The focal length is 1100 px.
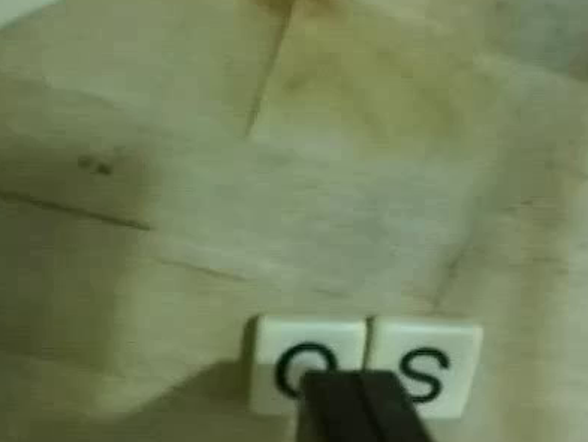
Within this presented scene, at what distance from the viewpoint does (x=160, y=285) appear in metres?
0.181

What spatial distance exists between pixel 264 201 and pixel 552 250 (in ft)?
0.164

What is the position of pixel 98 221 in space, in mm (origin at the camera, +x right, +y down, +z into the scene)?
(-31, 0, 174)

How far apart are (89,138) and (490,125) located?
0.062 metres

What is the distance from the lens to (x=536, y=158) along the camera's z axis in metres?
0.183

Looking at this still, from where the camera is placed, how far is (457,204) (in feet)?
0.603

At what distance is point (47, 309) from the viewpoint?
17.9 cm

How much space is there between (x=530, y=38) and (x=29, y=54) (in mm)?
75

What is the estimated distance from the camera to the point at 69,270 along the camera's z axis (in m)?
0.177

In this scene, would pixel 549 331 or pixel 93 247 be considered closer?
pixel 93 247

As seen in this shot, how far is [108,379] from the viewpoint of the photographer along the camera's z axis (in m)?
0.187

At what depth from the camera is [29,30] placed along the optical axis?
0.160 meters

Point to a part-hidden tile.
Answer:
[291, 349]

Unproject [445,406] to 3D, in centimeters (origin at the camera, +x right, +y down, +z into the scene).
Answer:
(2.6, 3.3, 19.8)

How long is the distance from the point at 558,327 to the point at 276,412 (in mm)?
51

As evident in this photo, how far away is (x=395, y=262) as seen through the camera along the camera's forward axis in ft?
0.613

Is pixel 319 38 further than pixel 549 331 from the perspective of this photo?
No

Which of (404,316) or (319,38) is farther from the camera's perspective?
(404,316)
